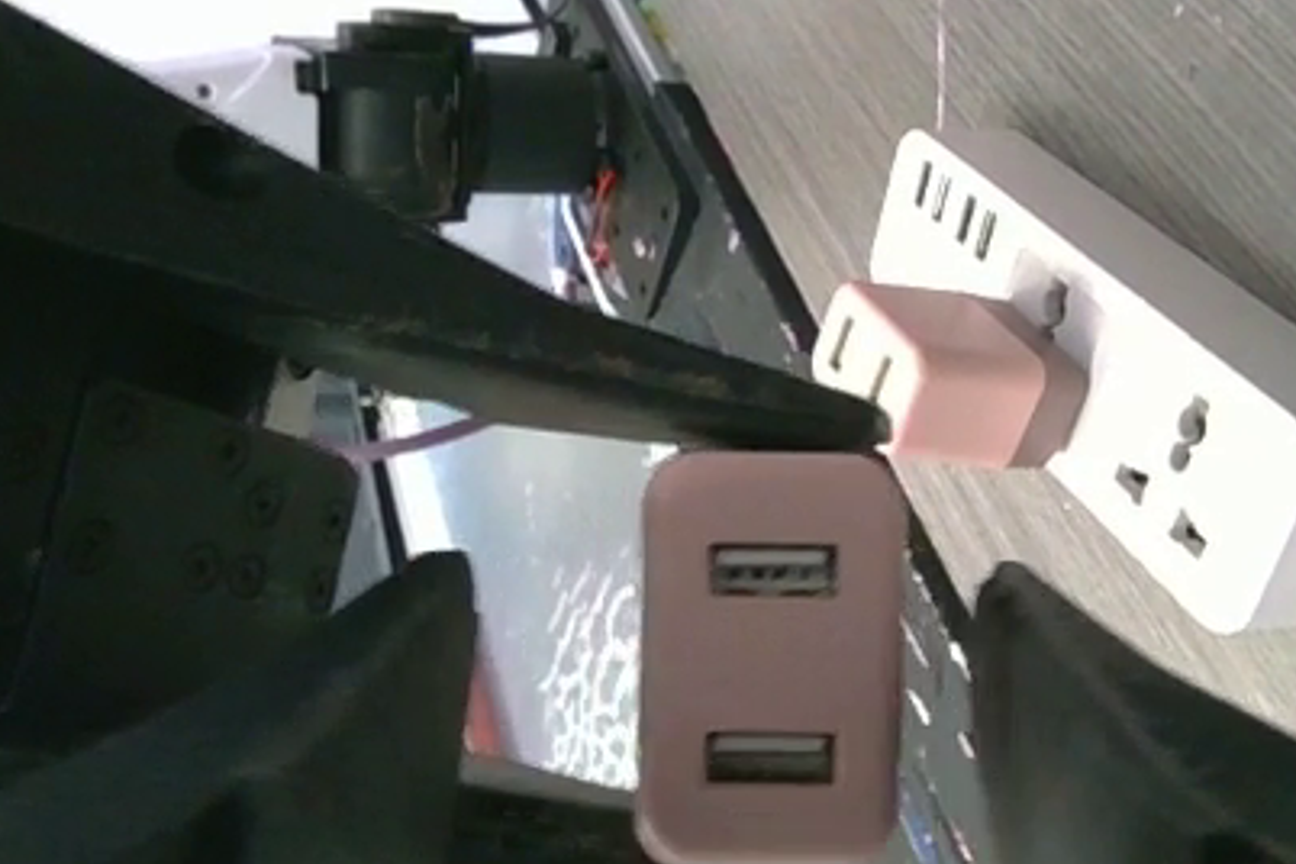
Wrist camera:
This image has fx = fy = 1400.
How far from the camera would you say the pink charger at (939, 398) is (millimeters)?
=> Roughly 285mm from the viewpoint.
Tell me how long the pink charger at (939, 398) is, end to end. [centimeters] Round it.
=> I'd guess 6cm.
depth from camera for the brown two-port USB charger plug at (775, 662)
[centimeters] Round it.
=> Roughly 13cm from the viewpoint.
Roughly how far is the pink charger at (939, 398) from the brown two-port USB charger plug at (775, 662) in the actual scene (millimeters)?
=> 159mm
